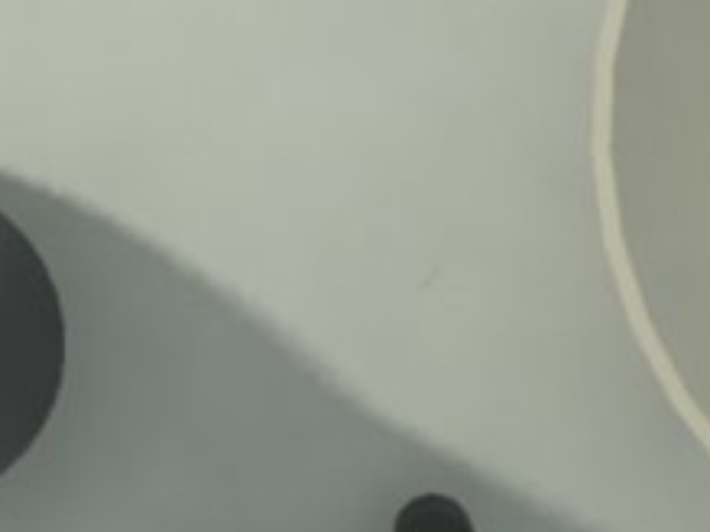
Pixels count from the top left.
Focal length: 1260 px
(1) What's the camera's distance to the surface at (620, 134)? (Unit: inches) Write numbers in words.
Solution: nine inches
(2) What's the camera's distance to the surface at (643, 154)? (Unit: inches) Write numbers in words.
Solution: nine inches
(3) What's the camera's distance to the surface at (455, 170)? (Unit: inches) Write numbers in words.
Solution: ten inches
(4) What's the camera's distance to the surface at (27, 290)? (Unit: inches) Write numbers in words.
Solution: nine inches
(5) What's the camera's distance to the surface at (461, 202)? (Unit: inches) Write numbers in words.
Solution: ten inches
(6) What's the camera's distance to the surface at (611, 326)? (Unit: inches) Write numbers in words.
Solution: ten inches
